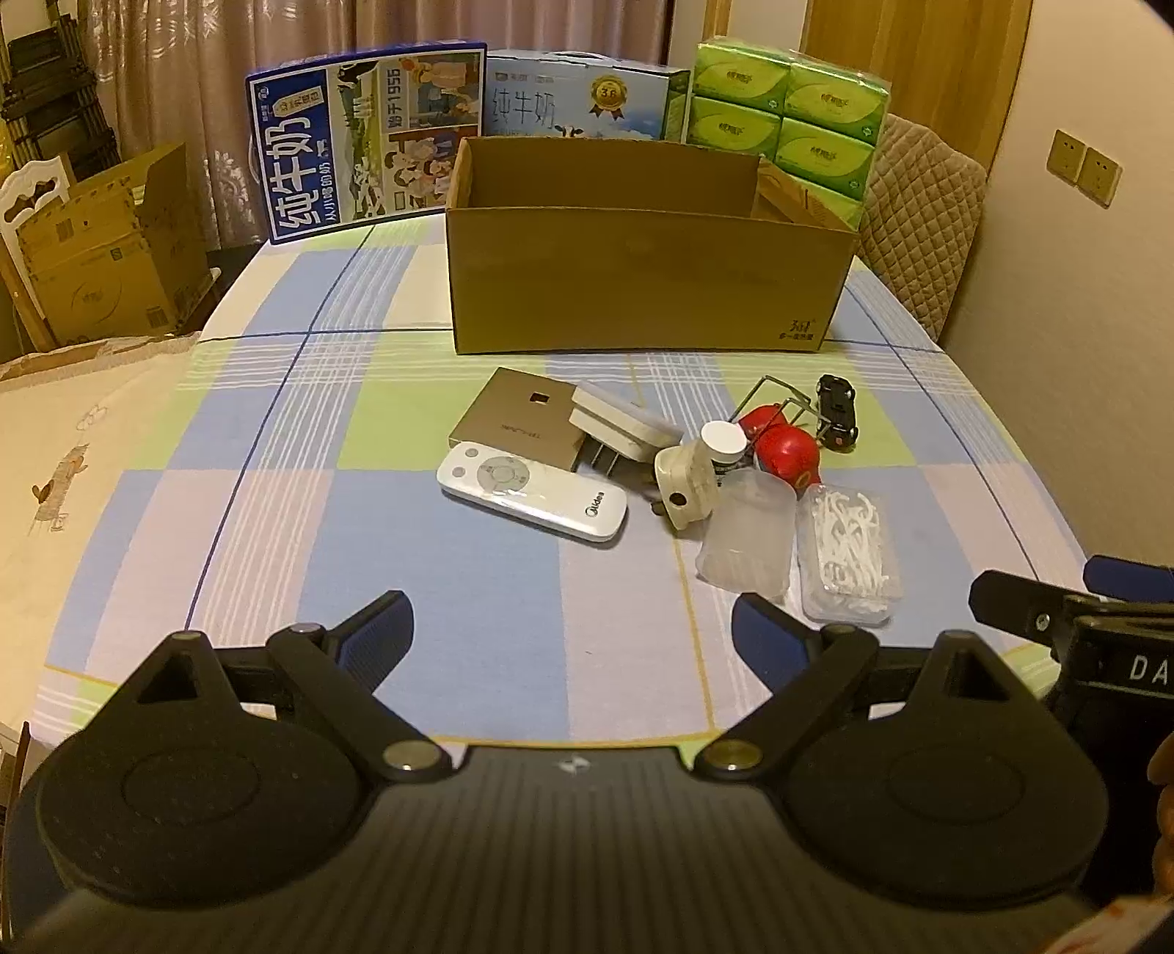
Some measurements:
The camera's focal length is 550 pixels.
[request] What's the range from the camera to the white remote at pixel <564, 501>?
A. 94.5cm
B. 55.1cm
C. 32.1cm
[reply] C
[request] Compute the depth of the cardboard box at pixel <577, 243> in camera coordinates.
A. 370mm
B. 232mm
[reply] A
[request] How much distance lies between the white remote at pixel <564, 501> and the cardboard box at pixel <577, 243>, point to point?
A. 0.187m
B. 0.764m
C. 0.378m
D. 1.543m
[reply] A
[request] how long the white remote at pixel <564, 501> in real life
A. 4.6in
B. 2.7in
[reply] A
